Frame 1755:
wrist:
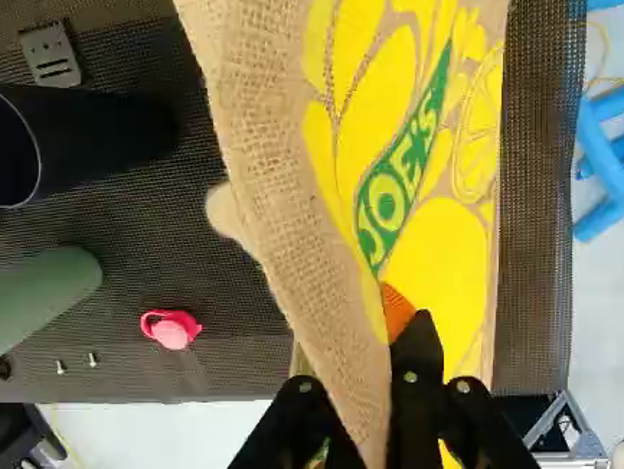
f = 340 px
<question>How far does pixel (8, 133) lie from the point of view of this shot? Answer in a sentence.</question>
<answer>Measured from the camera, pixel (8, 133) is 32.8 cm away.</answer>
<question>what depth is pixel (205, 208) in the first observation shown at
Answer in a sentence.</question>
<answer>The z-distance from the camera to pixel (205, 208) in the first observation shown is 44.5 cm.</answer>
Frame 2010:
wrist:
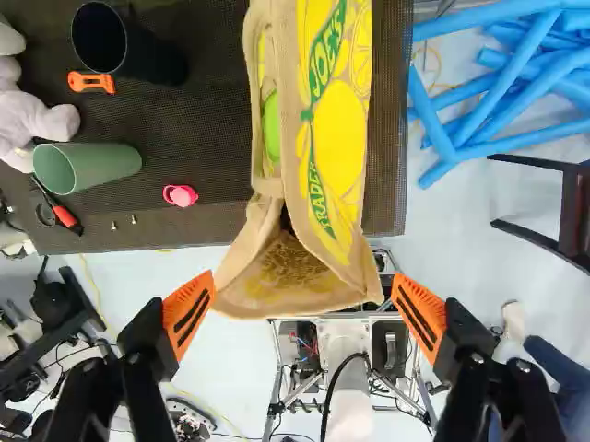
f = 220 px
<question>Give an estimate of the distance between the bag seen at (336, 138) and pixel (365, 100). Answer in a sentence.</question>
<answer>The distance of the bag seen at (336, 138) from pixel (365, 100) is about 10.8 cm.</answer>
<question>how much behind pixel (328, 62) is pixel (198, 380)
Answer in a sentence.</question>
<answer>Measured from the camera, pixel (198, 380) sits behind pixel (328, 62) by 156.7 cm.</answer>
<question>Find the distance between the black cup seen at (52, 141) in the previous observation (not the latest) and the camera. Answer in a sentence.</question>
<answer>The distance between the camera and the black cup seen at (52, 141) in the previous observation (not the latest) comes out to 27.7 cm.</answer>
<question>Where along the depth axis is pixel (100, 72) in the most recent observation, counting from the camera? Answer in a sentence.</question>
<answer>From the look of it, pixel (100, 72) in the most recent observation is 30.2 cm from the camera.</answer>
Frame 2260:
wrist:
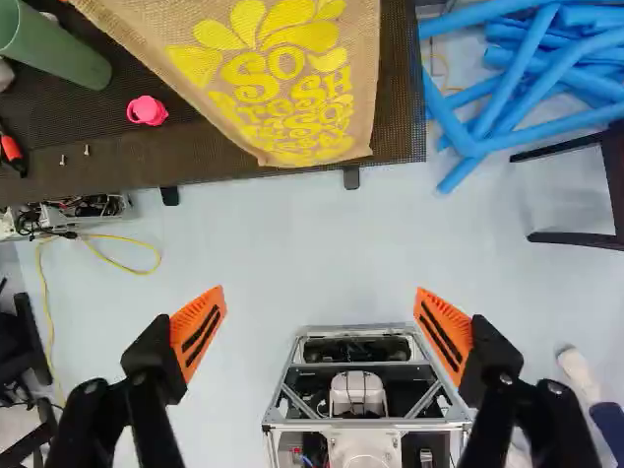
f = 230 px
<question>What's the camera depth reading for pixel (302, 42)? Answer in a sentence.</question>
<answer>The depth of pixel (302, 42) is 19.9 cm.</answer>
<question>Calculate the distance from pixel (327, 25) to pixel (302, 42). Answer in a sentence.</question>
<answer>The distance of pixel (327, 25) from pixel (302, 42) is about 2.3 cm.</answer>
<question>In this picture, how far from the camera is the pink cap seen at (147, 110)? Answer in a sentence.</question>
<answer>The pink cap seen at (147, 110) is at a depth of 46.1 cm.</answer>
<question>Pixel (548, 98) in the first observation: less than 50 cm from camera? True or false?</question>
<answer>true</answer>
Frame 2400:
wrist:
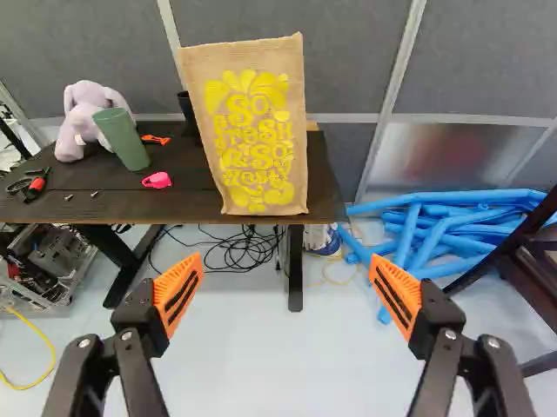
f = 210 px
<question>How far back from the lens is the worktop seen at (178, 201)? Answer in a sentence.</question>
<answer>From where the picture was taken, the worktop seen at (178, 201) is about 55.5 cm away.</answer>
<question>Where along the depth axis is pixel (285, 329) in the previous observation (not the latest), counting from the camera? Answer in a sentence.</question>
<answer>From where the picture was taken, pixel (285, 329) in the previous observation (not the latest) is about 117.2 cm away.</answer>
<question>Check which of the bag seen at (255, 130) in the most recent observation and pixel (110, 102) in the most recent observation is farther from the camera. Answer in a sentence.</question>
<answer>Between the bag seen at (255, 130) in the most recent observation and pixel (110, 102) in the most recent observation, the greater distance from the camera belongs to pixel (110, 102) in the most recent observation.</answer>
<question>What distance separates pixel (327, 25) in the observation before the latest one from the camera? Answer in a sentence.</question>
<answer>The estimated depth of pixel (327, 25) in the observation before the latest one from the camera is 19.1 cm.</answer>
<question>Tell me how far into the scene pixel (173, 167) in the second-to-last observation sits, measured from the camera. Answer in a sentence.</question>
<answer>The z-distance from the camera to pixel (173, 167) in the second-to-last observation is 49.6 cm.</answer>
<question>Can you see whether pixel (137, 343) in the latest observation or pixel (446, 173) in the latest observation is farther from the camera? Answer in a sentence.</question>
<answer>Ranking pixel (137, 343) in the latest observation and pixel (446, 173) in the latest observation by depth, the farther comes out as pixel (446, 173) in the latest observation.</answer>
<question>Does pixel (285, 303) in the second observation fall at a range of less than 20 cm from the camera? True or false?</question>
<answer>false</answer>
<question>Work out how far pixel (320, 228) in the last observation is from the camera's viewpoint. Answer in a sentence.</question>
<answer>The z-distance from the camera to pixel (320, 228) in the last observation is 109.1 cm.</answer>
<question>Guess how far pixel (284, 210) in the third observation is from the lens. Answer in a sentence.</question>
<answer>Pixel (284, 210) in the third observation appears at a camera distance of 113.2 cm.</answer>
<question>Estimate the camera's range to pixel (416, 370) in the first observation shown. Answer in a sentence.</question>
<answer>The camera is separated from pixel (416, 370) in the first observation shown by 12.7 cm.</answer>
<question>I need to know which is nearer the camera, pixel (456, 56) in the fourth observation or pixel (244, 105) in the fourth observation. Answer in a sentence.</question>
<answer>Looking at pixel (456, 56) in the fourth observation and pixel (244, 105) in the fourth observation, what sits nearer the lens is pixel (244, 105) in the fourth observation.</answer>
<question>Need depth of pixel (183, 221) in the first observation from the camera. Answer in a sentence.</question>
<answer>Pixel (183, 221) in the first observation lies at roughly 46.0 cm from the camera.</answer>
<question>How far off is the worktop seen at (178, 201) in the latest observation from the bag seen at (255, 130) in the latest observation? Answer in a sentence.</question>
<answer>The vector from the bag seen at (255, 130) in the latest observation to the worktop seen at (178, 201) in the latest observation has a length of 30.4 cm.</answer>
